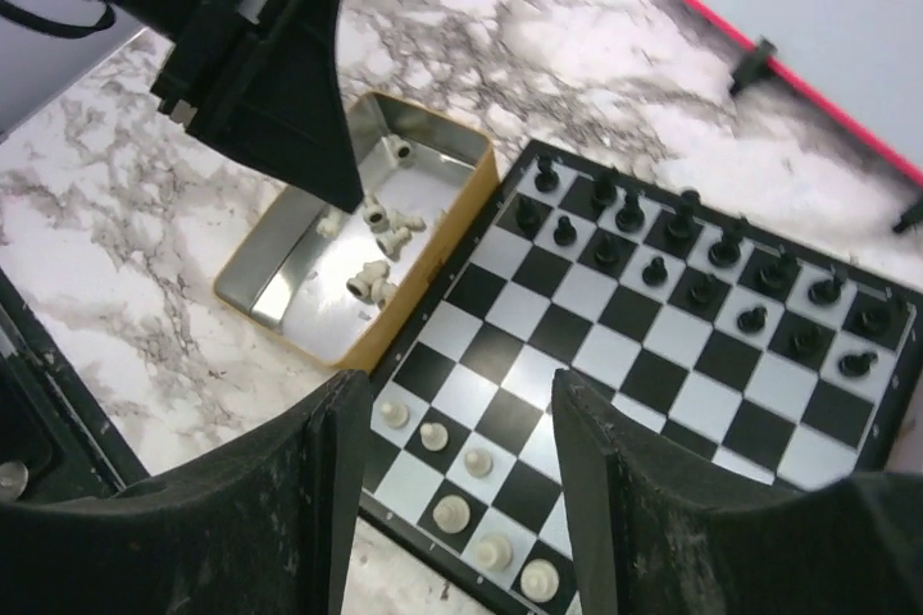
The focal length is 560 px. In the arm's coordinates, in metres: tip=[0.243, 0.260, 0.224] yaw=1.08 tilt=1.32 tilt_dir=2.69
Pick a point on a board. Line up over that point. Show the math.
Board: at (533, 308)
Spot straight below the gripper: (519, 483)
Error right in the picture ≈ 0.013 m
Error up in the picture ≈ 0.107 m
Picture right, in the arm's axes = (cos(yaw), sin(yaw)) = (cos(1.08), sin(1.08)) = (0.471, 0.882)
Picture up, in the arm's axes = (-sin(yaw), cos(yaw)) = (-0.882, 0.471)
Move = error right * picture right + error up * picture up = 0.013 * (0.471, 0.882) + 0.107 * (-0.882, 0.471) = (-0.088, 0.062) m
Goal = tip + move = (0.243, 0.260) + (-0.088, 0.062) = (0.155, 0.322) m
Distance to move = sqrt((-0.088)^2 + 0.062^2) = 0.108 m
Already lined up (within 0.02 m)? 0.108 >= 0.02, so no
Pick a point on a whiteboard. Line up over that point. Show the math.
Whiteboard: at (908, 63)
Spot straight below the gripper: (519, 483)
Error right in the picture ≈ 0.251 m
Error up in the picture ≈ 0.233 m
Picture right, in the arm's axes = (cos(yaw), sin(yaw)) = (cos(1.08), sin(1.08)) = (0.471, 0.882)
Picture up, in the arm's axes = (-sin(yaw), cos(yaw)) = (-0.882, 0.471)
Move = error right * picture right + error up * picture up = 0.251 * (0.471, 0.882) + 0.233 * (-0.882, 0.471) = (-0.087, 0.331) m
Goal = tip + move = (0.243, 0.260) + (-0.087, 0.331) = (0.156, 0.591) m
Distance to move = sqrt((-0.087)^2 + 0.331^2) = 0.342 m
Already lined up (within 0.02 m)? 0.342 >= 0.02, so no
